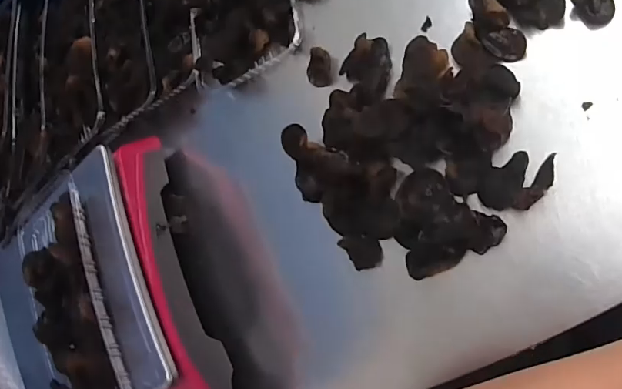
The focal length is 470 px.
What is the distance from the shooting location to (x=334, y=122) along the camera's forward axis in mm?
398

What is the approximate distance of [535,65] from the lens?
33.6 centimetres

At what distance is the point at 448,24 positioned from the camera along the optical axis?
1.217 ft

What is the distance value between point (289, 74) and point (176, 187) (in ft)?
0.565

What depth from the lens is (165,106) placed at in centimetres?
54.0

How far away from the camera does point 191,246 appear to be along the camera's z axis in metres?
0.481

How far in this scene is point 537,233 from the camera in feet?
1.059

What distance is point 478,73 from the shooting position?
13.07 inches

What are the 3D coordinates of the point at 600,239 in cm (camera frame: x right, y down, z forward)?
(20.9, 3.6, 29.8)

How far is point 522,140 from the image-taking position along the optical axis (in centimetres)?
33.4

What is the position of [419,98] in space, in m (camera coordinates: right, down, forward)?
(0.083, -0.075, 0.354)

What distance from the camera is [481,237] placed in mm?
328

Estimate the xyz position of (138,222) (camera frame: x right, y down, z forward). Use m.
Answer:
(-0.162, 0.026, 0.416)
